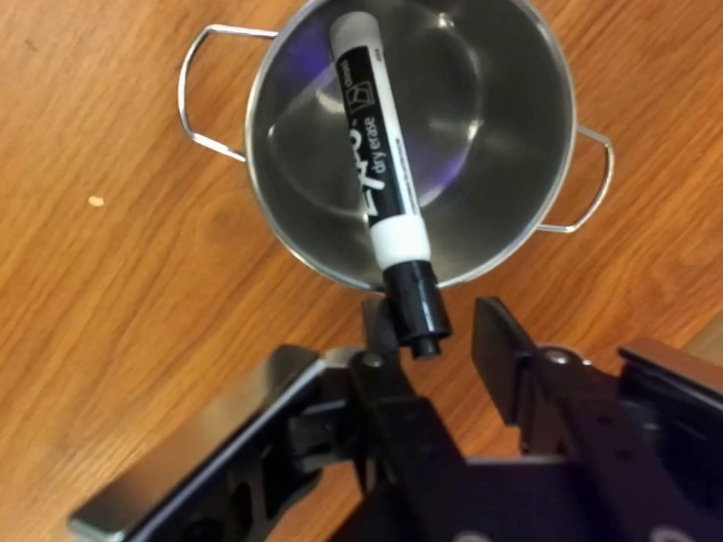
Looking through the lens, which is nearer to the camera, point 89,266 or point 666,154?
point 89,266

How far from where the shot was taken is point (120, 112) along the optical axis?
205 mm

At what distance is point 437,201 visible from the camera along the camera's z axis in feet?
0.730

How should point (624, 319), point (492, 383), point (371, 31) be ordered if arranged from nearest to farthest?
point (492, 383), point (371, 31), point (624, 319)

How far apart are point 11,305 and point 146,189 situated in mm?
78

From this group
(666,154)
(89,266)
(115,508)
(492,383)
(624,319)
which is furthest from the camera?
(624,319)

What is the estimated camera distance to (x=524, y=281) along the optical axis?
0.261 meters

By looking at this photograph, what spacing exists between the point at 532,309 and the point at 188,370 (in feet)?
0.540

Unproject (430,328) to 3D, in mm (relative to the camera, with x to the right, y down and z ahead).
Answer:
(18, 15, 145)

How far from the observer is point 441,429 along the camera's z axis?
0.097 metres

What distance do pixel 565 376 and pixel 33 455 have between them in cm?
24.9

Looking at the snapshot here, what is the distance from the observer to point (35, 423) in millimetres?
250

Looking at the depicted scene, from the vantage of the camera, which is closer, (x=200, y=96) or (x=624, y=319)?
(x=200, y=96)

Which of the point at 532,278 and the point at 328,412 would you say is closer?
the point at 328,412

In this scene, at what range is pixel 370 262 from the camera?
7.39 inches

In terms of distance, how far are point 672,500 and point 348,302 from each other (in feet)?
0.592

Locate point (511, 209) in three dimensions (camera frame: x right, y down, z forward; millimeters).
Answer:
(49, -20, 183)

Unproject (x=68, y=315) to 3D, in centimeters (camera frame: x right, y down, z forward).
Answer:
(-12.5, 1.9, 23.3)

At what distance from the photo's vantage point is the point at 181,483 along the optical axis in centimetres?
8.6

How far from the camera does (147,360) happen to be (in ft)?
0.811

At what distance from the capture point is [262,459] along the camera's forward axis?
9.6 cm

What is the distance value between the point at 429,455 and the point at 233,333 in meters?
0.173

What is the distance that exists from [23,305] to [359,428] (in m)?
0.184
